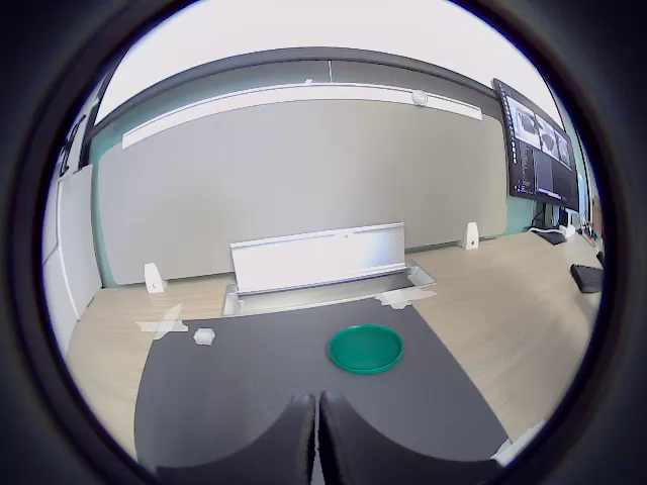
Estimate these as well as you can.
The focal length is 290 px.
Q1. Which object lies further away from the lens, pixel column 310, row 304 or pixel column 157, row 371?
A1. pixel column 310, row 304

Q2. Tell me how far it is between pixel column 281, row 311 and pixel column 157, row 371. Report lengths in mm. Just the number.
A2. 222

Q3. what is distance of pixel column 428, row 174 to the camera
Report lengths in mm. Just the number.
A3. 490

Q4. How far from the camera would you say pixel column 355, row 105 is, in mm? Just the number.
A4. 422

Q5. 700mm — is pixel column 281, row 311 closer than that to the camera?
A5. Yes

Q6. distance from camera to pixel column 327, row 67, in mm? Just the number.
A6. 398

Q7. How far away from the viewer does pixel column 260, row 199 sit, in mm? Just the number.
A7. 459

